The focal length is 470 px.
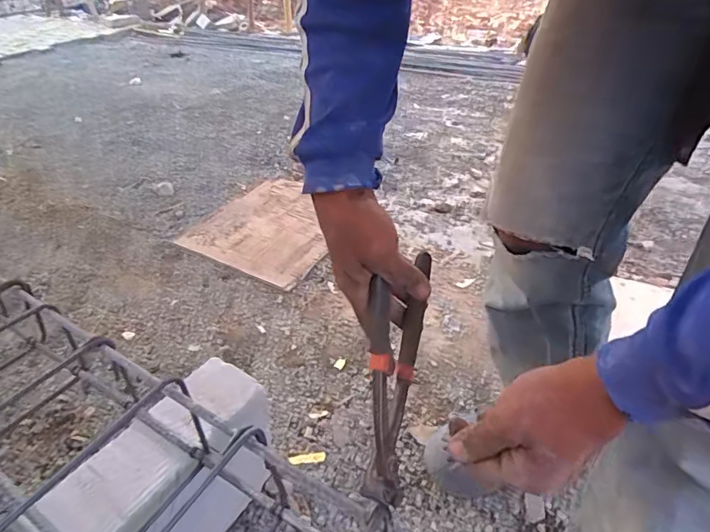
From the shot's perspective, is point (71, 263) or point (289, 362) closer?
point (289, 362)

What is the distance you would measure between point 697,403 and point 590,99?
0.276 metres

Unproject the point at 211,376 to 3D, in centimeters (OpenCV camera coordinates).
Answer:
(-19.7, 15.0, 62.6)

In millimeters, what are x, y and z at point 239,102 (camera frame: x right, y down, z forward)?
(-643, -900, 2487)

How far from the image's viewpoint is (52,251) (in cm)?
123.4

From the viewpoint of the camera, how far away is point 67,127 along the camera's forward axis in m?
2.205

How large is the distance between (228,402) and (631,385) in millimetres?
448

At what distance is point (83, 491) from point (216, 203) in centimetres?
108.1

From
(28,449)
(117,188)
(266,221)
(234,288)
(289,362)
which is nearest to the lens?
(28,449)

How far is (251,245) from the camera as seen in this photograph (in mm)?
1251

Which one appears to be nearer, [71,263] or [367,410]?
[367,410]

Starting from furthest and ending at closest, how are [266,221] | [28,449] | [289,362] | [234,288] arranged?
[266,221] > [234,288] > [289,362] > [28,449]

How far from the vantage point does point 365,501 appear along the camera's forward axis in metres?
0.709

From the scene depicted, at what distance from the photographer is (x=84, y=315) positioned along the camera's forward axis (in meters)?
1.004

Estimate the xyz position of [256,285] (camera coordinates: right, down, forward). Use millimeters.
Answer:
(-243, 45, 1115)

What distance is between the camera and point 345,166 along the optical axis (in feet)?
1.222

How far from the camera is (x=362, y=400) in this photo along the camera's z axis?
33.76 inches

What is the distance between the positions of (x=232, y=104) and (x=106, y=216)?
4.202 ft

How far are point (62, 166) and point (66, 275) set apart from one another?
834 mm

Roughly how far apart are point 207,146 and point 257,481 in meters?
1.567

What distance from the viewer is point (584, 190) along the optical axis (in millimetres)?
460

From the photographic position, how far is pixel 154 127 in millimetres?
2178

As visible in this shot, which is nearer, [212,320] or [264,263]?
[212,320]
